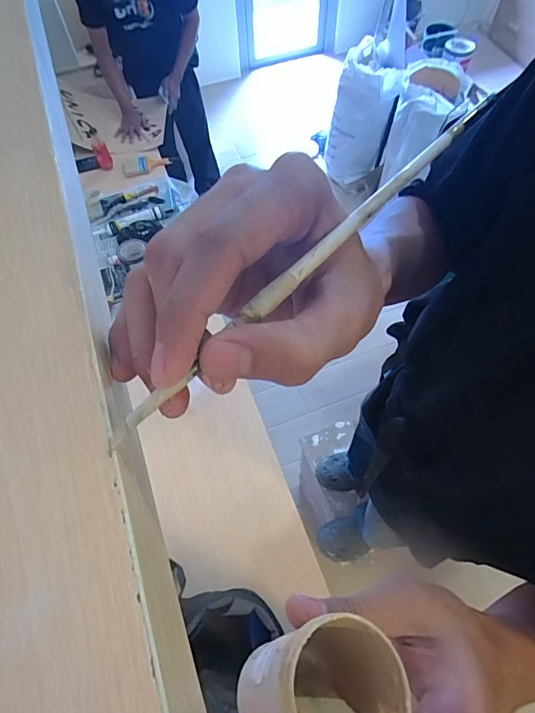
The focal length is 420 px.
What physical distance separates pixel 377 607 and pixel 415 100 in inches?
87.05

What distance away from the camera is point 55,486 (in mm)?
119

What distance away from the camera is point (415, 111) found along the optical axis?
6.259 feet

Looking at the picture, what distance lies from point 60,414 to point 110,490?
3.0 cm

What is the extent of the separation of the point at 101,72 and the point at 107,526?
96.83 inches

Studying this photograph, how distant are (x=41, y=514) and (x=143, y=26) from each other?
7.381 ft

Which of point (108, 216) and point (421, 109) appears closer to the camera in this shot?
point (108, 216)

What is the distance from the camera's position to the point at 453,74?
6.099 ft

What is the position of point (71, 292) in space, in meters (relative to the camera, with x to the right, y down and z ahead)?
(-0.070, -0.023, 0.150)

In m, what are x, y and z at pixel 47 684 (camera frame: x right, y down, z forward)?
(-0.051, 0.076, 0.097)

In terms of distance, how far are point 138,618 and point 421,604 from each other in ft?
0.437

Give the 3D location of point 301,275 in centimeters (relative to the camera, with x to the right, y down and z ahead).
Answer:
(1.2, -2.8, 14.4)

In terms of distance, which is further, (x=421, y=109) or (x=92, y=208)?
(x=421, y=109)

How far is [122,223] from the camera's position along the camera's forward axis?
156.2 centimetres

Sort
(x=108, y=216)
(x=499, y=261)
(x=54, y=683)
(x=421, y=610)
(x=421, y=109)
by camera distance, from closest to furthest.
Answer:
(x=54, y=683) < (x=421, y=610) < (x=499, y=261) < (x=108, y=216) < (x=421, y=109)

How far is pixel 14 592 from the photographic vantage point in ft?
0.346

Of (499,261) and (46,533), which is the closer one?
(46,533)

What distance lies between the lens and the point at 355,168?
8.403ft

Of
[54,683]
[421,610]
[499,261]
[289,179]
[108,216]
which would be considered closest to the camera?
[54,683]

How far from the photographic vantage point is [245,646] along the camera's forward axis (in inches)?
35.85

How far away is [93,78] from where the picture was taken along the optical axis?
203.2cm

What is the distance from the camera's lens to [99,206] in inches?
64.18

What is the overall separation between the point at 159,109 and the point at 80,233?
757 millimetres
